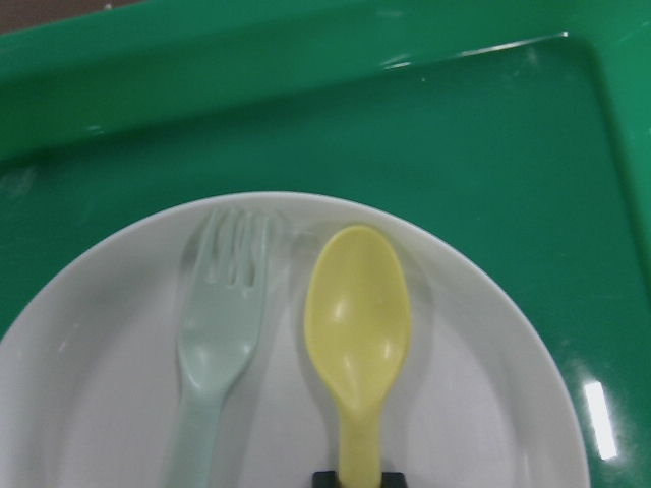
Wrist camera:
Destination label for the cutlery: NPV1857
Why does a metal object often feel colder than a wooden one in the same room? Metal conducts heat away from your hand faster than wood does.
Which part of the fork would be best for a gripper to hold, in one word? Handle
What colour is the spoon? The spoon is pale yellow.
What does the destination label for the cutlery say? It says NPV1857.
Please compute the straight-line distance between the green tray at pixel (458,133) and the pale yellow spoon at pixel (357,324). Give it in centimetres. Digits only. 7.4
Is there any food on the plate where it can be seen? No, there is no food on the visible part of the plate.
